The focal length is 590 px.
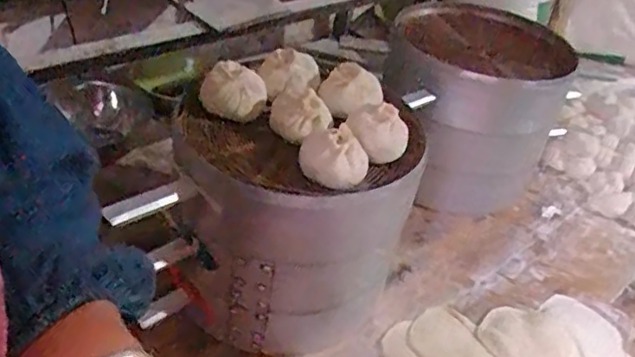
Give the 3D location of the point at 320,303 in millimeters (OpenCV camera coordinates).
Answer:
(3, 134, 638)

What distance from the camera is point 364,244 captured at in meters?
0.610

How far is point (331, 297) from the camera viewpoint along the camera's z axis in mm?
641

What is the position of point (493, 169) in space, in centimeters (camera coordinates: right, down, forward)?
(27.5, -1.4, 92.9)

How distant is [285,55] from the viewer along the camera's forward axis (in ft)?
2.296

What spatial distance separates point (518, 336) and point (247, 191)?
0.415 meters

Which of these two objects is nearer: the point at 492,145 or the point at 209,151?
the point at 209,151

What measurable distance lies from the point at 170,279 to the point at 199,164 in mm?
157

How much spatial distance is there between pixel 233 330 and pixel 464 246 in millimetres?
385

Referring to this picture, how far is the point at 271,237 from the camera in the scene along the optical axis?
57.9 centimetres

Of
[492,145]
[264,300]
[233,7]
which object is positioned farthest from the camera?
[233,7]

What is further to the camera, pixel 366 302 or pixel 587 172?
pixel 587 172

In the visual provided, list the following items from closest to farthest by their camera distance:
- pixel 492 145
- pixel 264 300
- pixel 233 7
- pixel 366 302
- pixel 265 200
1. pixel 265 200
2. pixel 264 300
3. pixel 366 302
4. pixel 492 145
5. pixel 233 7

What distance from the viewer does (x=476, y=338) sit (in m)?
0.748

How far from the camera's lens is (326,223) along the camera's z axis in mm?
571

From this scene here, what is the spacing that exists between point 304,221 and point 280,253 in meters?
0.045

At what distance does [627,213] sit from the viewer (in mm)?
1037

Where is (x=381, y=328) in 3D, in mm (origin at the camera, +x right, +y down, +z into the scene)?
(80, 188, 746)

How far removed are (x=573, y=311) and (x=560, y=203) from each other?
260 millimetres

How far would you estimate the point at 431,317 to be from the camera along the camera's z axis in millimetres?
777

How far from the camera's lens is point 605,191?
1.055 metres

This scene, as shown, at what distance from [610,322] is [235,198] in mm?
560

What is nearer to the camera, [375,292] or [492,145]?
[375,292]
